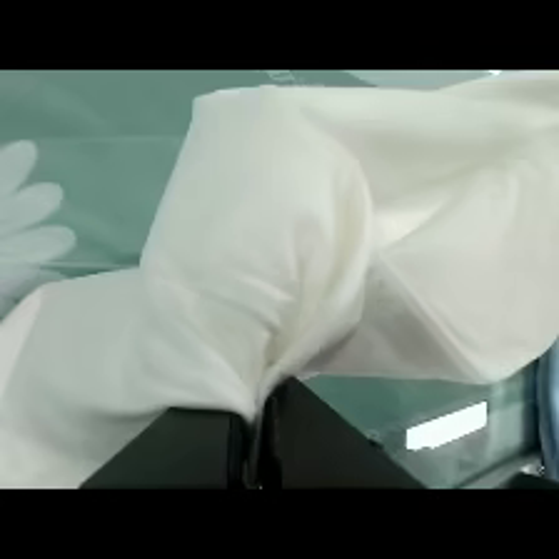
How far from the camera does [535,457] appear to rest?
63.7 centimetres

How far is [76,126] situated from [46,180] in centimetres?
2.9

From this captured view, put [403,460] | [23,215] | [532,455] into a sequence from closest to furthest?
[23,215], [403,460], [532,455]

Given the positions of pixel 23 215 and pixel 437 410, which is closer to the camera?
pixel 23 215

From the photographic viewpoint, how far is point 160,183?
0.958 feet

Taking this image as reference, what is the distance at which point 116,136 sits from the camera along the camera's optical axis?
0.274 metres

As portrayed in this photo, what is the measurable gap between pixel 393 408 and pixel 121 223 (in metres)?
0.264

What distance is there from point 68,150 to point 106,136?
2.1 cm

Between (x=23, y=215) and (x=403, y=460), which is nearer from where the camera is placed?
(x=23, y=215)

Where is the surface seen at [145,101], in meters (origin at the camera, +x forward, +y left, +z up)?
(0.286, 0.054, 0.090)

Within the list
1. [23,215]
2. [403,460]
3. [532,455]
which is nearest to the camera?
[23,215]

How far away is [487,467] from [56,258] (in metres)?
0.472

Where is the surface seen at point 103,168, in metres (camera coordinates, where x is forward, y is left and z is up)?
(0.269, 0.070, 0.054)

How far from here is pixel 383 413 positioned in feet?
1.436

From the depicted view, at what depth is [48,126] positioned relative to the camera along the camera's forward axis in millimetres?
250

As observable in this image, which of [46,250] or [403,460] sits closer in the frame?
[46,250]

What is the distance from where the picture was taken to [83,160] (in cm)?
26.2

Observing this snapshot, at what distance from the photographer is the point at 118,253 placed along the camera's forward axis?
0.903ft

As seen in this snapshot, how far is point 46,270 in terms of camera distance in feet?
0.823

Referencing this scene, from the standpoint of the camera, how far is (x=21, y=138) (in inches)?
9.53

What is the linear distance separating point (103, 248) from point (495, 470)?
47.6 centimetres

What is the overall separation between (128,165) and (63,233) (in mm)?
46

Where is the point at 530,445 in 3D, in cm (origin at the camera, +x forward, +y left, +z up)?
(63.9, -28.8, -16.7)
